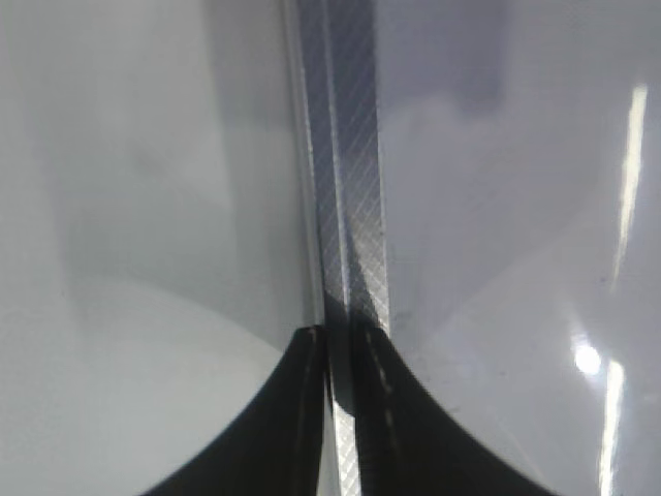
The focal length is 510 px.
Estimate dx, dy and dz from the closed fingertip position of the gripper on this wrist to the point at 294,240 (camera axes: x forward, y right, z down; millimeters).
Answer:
(18, -12, -29)

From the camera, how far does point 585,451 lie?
0.611 ft

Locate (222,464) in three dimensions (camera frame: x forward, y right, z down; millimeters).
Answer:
(67, -14, 31)

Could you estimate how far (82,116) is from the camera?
118 mm

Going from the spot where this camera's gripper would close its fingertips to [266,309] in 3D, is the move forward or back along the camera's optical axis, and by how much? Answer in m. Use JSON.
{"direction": "forward", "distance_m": 0.023}

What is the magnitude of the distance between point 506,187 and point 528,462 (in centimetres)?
10.1

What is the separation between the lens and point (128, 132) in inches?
4.77

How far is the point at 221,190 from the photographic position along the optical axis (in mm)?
130

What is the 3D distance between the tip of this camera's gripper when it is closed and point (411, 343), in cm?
4.5

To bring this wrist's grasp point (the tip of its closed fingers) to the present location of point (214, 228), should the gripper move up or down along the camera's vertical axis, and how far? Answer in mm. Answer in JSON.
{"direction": "up", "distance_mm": 32}

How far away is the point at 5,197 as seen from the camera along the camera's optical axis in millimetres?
119

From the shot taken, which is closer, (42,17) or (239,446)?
(239,446)

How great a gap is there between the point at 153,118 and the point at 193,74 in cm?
1.4

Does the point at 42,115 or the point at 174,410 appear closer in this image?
the point at 42,115

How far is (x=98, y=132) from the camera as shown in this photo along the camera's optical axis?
0.120m

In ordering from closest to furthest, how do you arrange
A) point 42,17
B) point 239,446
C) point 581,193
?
point 239,446
point 42,17
point 581,193

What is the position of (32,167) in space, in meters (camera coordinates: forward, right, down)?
(0.119, -0.069, -0.015)

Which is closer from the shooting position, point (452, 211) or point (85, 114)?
point (85, 114)

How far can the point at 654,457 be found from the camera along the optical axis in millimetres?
193

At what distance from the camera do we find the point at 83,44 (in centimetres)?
11.4

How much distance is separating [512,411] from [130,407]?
123mm

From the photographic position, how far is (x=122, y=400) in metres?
0.140

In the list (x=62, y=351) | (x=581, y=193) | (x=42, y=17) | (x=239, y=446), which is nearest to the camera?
(x=239, y=446)

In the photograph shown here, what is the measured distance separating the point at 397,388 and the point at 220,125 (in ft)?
0.248

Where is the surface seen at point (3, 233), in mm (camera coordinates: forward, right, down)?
(121, -77, 0)

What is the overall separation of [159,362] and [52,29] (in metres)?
0.086
